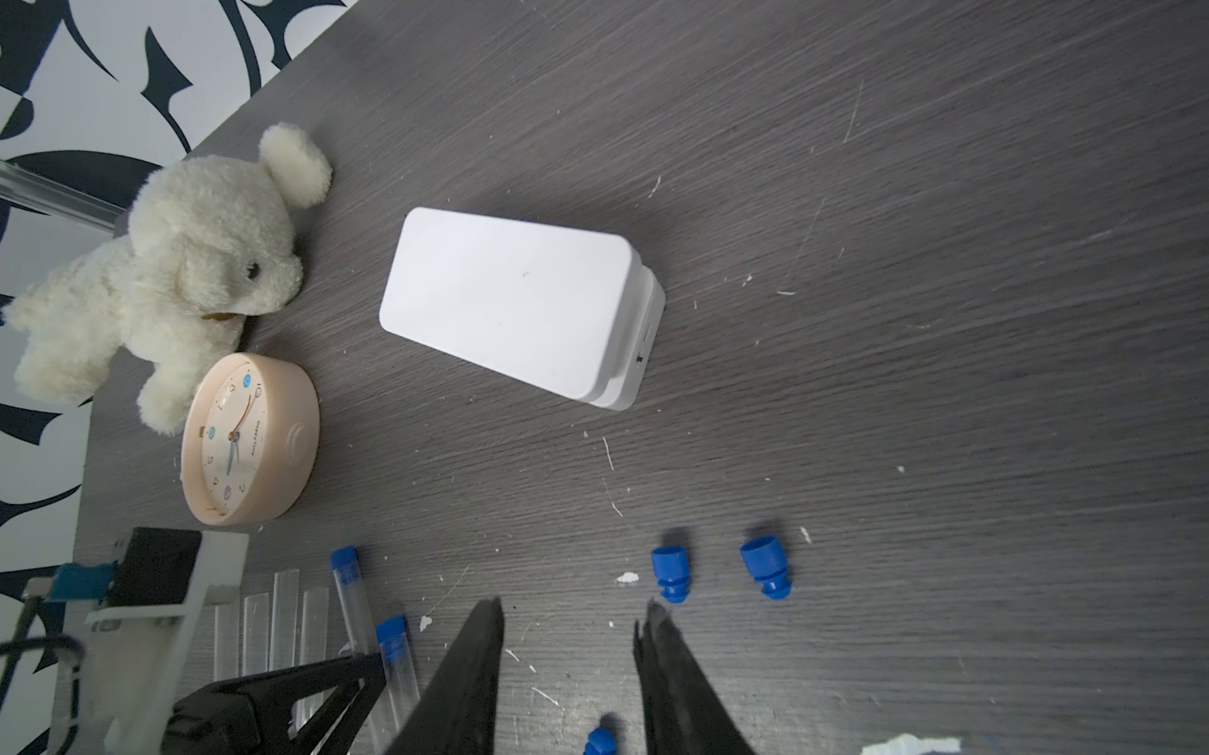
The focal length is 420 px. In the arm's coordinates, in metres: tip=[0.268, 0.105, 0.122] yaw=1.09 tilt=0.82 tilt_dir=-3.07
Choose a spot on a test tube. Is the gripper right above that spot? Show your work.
Test tube: at (392, 630)
Where the gripper would land: (710, 547)
Gap right in the image ≈ -0.191 m
Gap up in the image ≈ -0.058 m
Image right, in the arm's axes = (cos(yaw), sin(yaw)) = (cos(1.09), sin(1.09)) = (0.462, 0.887)
Image up, in the arm's axes = (-sin(yaw), cos(yaw)) = (-0.887, 0.462)
Move = gap right × image right + gap up × image up = -0.191 × (0.462, 0.887) + (-0.058) × (-0.887, 0.462) = (-0.037, -0.196) m
Target = tip + move = (0.268, 0.105) + (-0.037, -0.196) = (0.231, -0.091) m
Length of the move = √((-0.037)² + (-0.196)²) = 0.199 m
Lined up (within 0.02 m)? 0.199 ≥ 0.02, so no
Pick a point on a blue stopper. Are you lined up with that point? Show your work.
Blue stopper: at (766, 559)
Where the gripper would land: (710, 547)
Gap right in the image ≈ 0.025 m
Gap up in the image ≈ 0.000 m
Image right, in the arm's axes = (cos(yaw), sin(yaw)) = (cos(1.09), sin(1.09)) = (0.462, 0.887)
Image up, in the arm's axes = (-sin(yaw), cos(yaw)) = (-0.887, 0.462)
Move = gap right × image right + gap up × image up = 0.025 × (0.462, 0.887) + 0.000 × (-0.887, 0.462) = (0.012, 0.022) m
Target = tip + move = (0.268, 0.105) + (0.012, 0.022) = (0.280, 0.127) m
Length of the move = √(0.012² + 0.022²) = 0.025 m
Lined up (within 0.02 m)? 0.025 ≥ 0.02, so no
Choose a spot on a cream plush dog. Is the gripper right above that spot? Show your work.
Cream plush dog: at (161, 292)
Where the gripper would land: (710, 547)
Gap right in the image ≈ -0.334 m
Gap up in the image ≈ 0.143 m
Image right, in the arm's axes = (cos(yaw), sin(yaw)) = (cos(1.09), sin(1.09)) = (0.462, 0.887)
Image up, in the arm's axes = (-sin(yaw), cos(yaw)) = (-0.887, 0.462)
Move = gap right × image right + gap up × image up = -0.334 × (0.462, 0.887) + 0.143 × (-0.887, 0.462) = (-0.281, -0.230) m
Target = tip + move = (0.268, 0.105) + (-0.281, -0.230) = (-0.013, -0.125) m
Length of the move = √((-0.281)² + (-0.230)²) = 0.363 m
Lined up (within 0.02 m)? 0.363 ≥ 0.02, so no
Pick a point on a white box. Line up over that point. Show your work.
White box: at (539, 302)
Where the gripper would land: (710, 547)
Gap right in the image ≈ -0.055 m
Gap up in the image ≈ 0.100 m
Image right, in the arm's axes = (cos(yaw), sin(yaw)) = (cos(1.09), sin(1.09)) = (0.462, 0.887)
Image up, in the arm's axes = (-sin(yaw), cos(yaw)) = (-0.887, 0.462)
Move = gap right × image right + gap up × image up = -0.055 × (0.462, 0.887) + 0.100 × (-0.887, 0.462) = (-0.114, -0.003) m
Target = tip + move = (0.268, 0.105) + (-0.114, -0.003) = (0.154, 0.102) m
Length of the move = √((-0.114)² + (-0.003)²) = 0.114 m
Lined up to begin with (within 0.02 m)? 0.114 ≥ 0.02, so no
